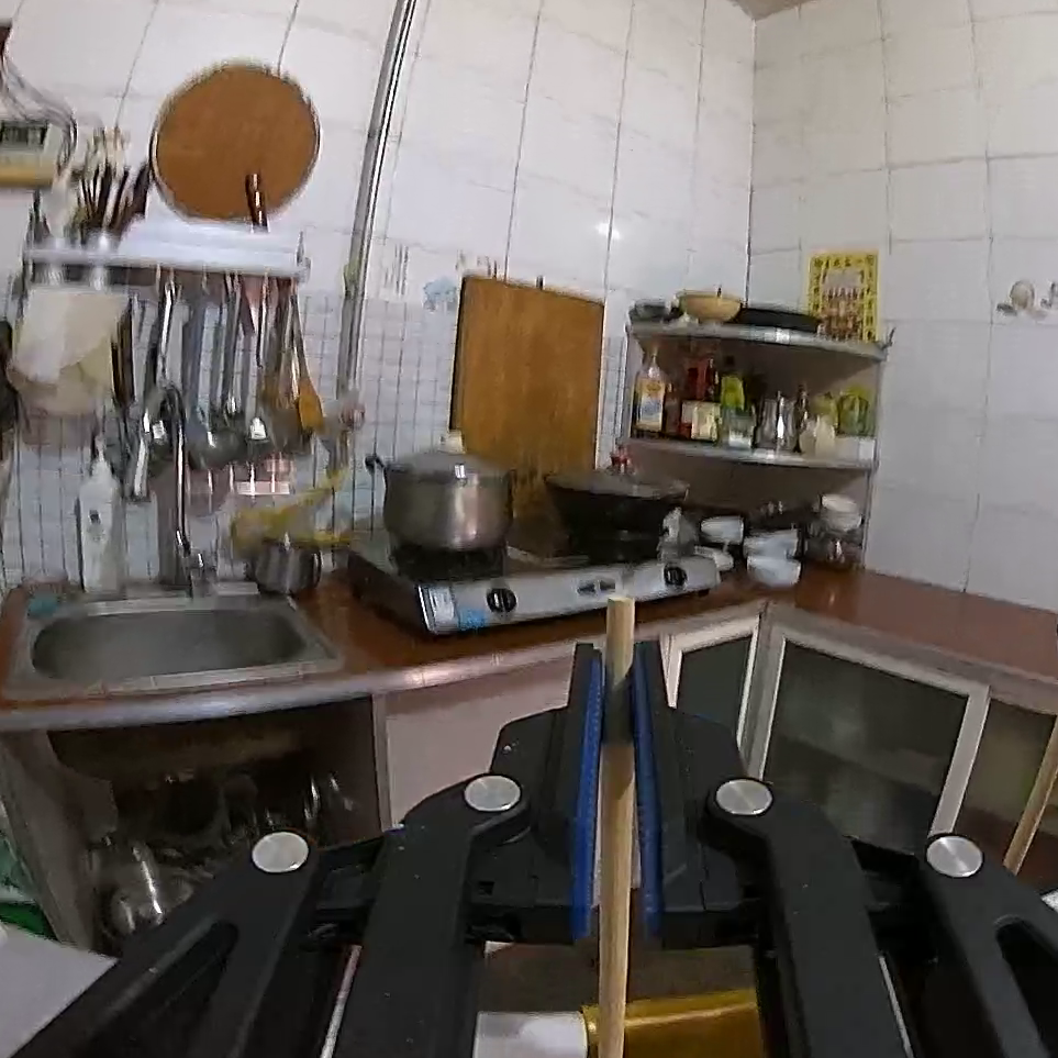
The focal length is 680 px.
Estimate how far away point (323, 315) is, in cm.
131.0
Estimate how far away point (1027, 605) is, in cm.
154.3
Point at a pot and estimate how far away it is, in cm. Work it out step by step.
Location: (447, 499)
Edges: (383, 511), (511, 484)
Apparent span = √((511 − 383)² + (511 − 484)²) = 131 px
Physical span ≈ 24.0 cm
Distance from the camera = focal length × physical span / apparent span = 680 × 24.0 / 131 = 124.6 cm
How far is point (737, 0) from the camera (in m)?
1.99
